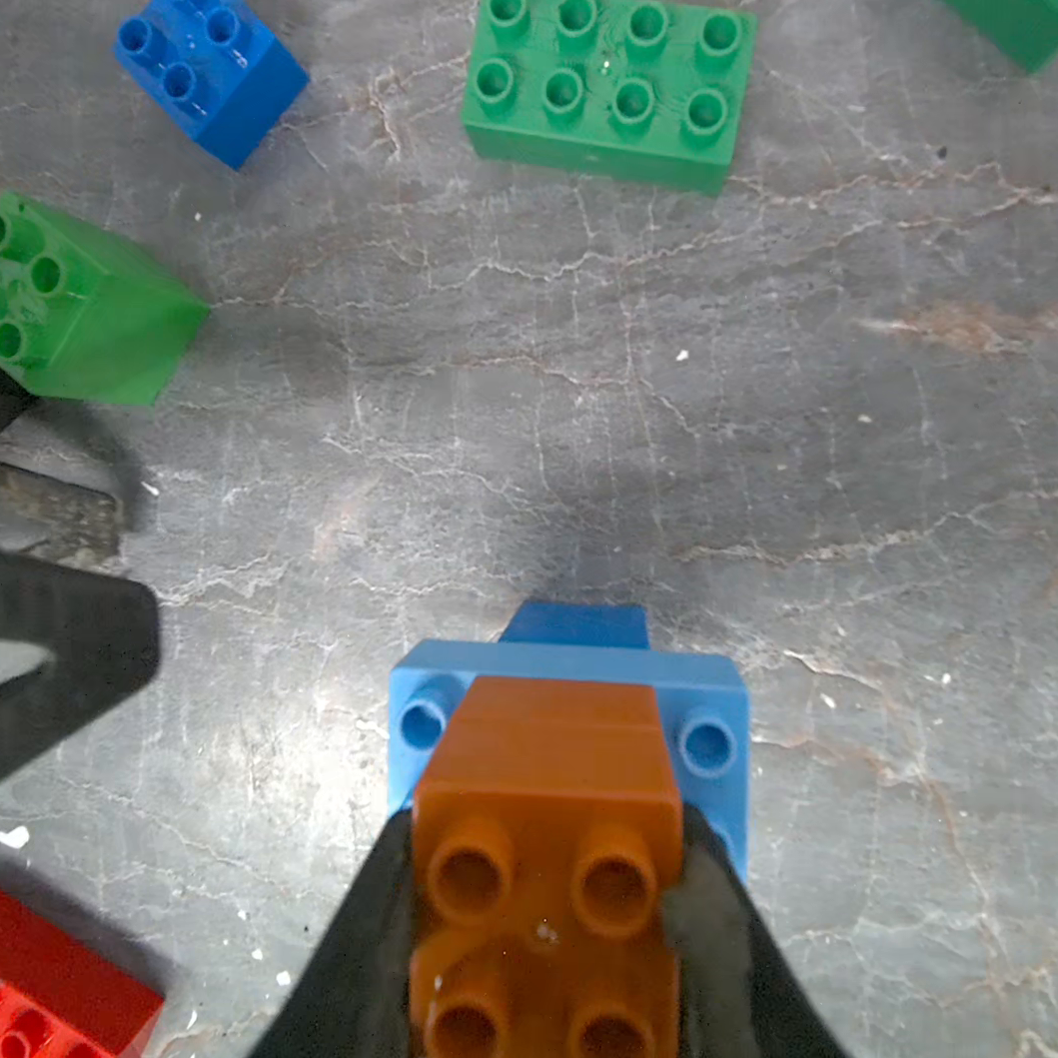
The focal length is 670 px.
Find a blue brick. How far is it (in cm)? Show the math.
Pixel: (213, 66)
Endpoints: (162, 106), (254, 14)
Size in the image = sqrt((254 - 162)^2 + (106 - 14)^2) = 130 px
True size ≈ 3.0 cm
Distance from the camera = focal length * true size / size in the image = 670 * 3.0 / 130 = 15.5 cm
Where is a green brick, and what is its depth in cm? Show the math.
Pixel: (605, 82)
Endpoints: (469, 61), (741, 105)
Size in the image = sqrt((741 - 469)^2 + (105 - 61)^2) = 276 px
True size ≈ 6.2 cm
Distance from the camera = focal length * true size / size in the image = 670 * 6.2 / 276 = 15.1 cm
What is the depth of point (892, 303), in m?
0.17
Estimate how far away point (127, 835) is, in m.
0.19
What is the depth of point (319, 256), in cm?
18.2
